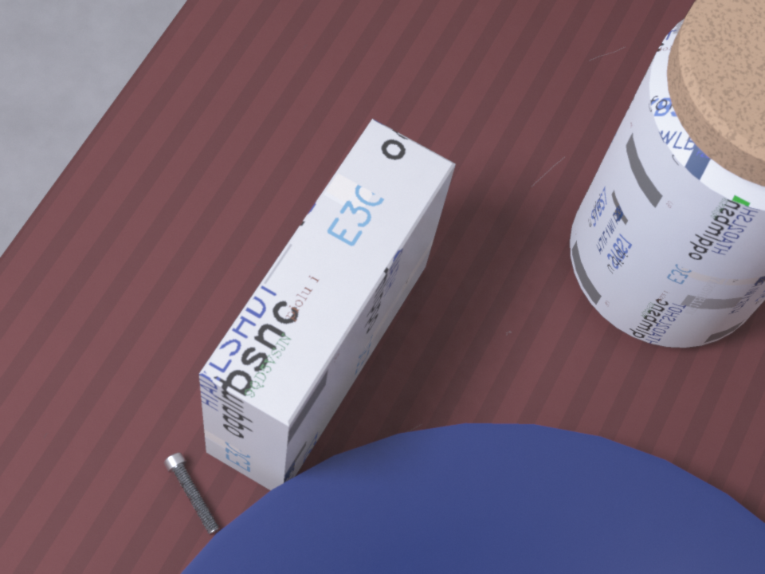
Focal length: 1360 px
### Point <636, 460> and point <545, 27>: which is further from the camera?
Point <545, 27>.

### The box at <323, 307> and point <50, 17>: which is further from the camera?
Point <50, 17>.

### Point <313, 256> and point <597, 304>: which is further from the camera?
Point <597, 304>.

### Please tell me the depth of the bolt at <191, 491> as seen from the camera.
41.0 cm.

### What's the camera's distance to point <674, 185>?
36.5 cm.

